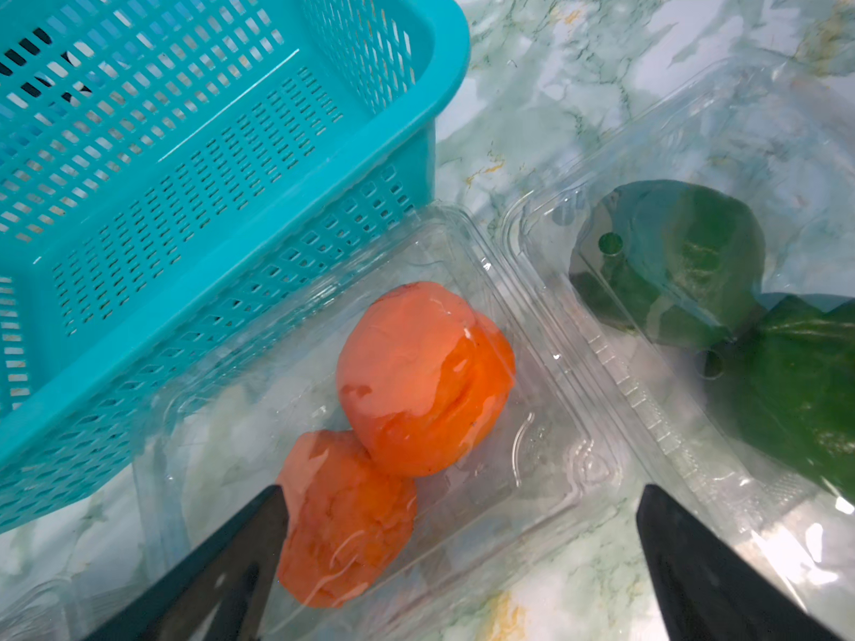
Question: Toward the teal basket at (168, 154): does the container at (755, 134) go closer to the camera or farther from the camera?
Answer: farther

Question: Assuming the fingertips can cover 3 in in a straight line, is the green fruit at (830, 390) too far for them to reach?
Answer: yes

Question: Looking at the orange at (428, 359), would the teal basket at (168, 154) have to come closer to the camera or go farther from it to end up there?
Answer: closer

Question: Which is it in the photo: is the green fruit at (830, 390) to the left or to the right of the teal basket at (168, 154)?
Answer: right

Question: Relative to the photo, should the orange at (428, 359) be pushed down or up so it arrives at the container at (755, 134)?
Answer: up

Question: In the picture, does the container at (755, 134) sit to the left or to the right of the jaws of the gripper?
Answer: right

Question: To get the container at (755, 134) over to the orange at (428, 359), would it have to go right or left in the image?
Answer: left

